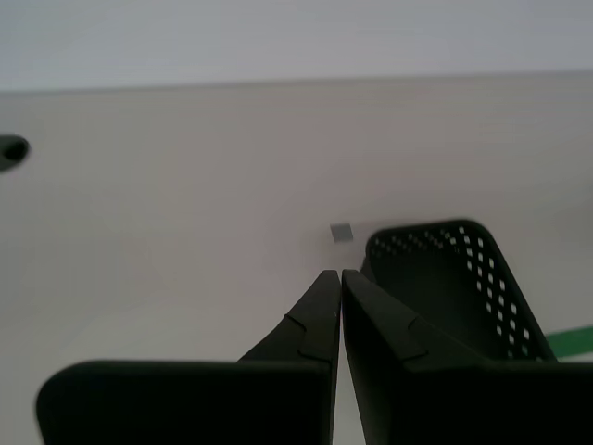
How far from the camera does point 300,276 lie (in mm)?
417

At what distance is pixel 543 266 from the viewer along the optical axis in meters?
0.44

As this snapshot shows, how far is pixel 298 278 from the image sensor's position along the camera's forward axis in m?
0.41

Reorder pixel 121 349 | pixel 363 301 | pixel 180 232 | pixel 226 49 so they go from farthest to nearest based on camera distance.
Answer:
pixel 226 49
pixel 180 232
pixel 121 349
pixel 363 301

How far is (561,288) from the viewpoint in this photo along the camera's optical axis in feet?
1.41

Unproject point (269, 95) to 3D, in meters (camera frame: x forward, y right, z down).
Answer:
(0.555, -0.053, -0.198)

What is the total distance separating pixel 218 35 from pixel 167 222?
260 mm

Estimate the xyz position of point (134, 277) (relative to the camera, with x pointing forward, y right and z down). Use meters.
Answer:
(0.398, -0.186, 0.057)

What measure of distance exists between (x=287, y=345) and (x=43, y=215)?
473 mm

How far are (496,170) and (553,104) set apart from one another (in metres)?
0.21

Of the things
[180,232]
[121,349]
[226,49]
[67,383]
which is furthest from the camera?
[226,49]

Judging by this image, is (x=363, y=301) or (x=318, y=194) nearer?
(x=363, y=301)

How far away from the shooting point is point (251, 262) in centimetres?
42.1

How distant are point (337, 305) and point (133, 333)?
13.82 inches

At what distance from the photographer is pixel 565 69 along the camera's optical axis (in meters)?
0.62

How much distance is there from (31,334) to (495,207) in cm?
55.7

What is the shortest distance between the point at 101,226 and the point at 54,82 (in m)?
0.25

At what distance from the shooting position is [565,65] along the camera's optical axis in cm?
61.0

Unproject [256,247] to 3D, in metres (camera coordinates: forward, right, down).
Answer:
(0.430, -0.056, 0.025)

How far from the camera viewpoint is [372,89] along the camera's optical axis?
0.58 meters

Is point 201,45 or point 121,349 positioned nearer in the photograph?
point 121,349

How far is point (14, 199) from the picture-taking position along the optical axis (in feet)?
1.41

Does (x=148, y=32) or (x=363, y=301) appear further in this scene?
(x=148, y=32)
